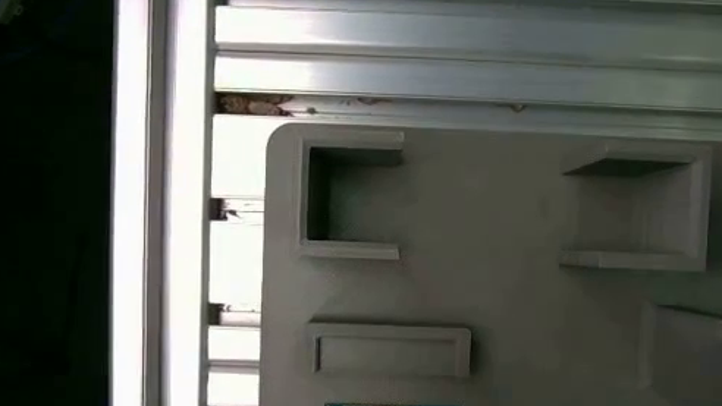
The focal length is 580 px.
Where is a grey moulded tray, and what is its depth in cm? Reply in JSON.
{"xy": [643, 192], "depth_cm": 20.4}
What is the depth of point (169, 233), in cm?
22.1
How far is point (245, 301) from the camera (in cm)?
22.1
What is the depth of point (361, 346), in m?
0.206
